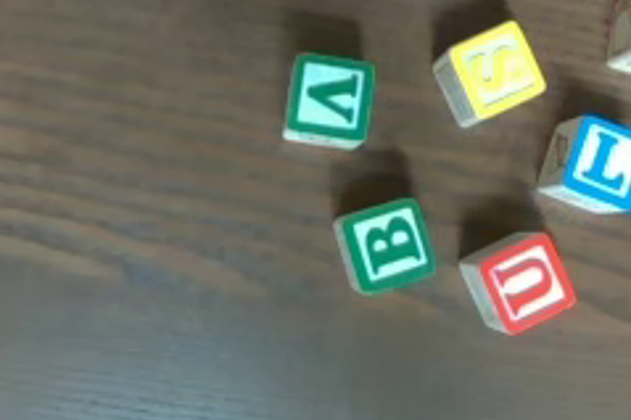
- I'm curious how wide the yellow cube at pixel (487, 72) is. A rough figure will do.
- 3 cm.
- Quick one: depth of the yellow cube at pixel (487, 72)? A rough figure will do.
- 33 cm.
